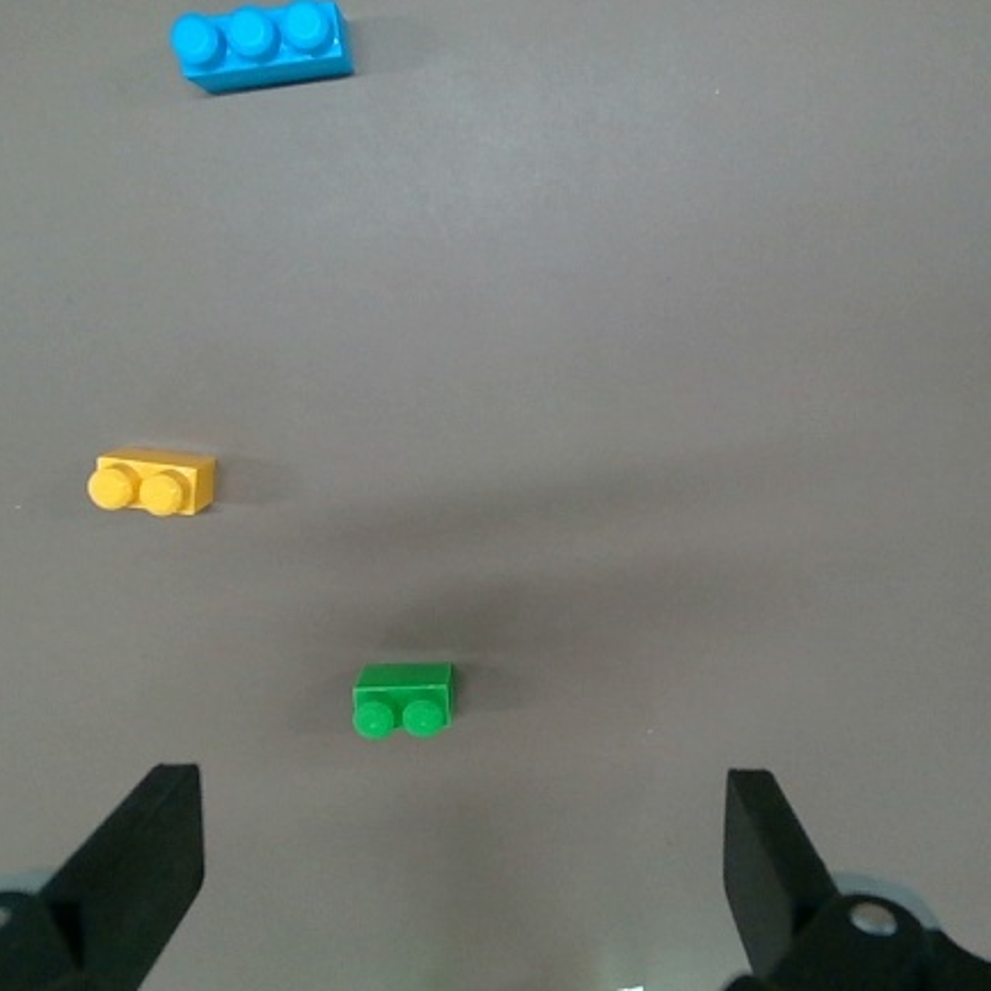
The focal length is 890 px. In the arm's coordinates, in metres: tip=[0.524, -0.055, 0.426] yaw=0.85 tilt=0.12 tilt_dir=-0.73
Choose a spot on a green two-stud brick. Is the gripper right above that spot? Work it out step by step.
Green two-stud brick: at (397, 694)
Going straight down, the gripper lands at: (509, 409)
Error right in the image ~ -0.077 m
Error up in the image ~ -0.183 m
Image right, in the arm's axes = (cos(yaw), sin(yaw)) = (cos(0.85), sin(0.85)) = (0.660, 0.751)
Image up, in the arm's axes = (-sin(yaw), cos(yaw)) = (-0.751, 0.660)
Move = error right * image right + error up * image up = -0.077 * (0.660, 0.751) + (-0.183) * (-0.751, 0.660) = (0.087, -0.179) m
Goal = tip + move = (0.524, -0.055) + (0.087, -0.179) = (0.611, -0.234) m
Length of the move = sqrt(0.087**2 + (-0.179)**2) = 0.199 m
Lined up (within 0.02 m)? 0.199 >= 0.02, so no
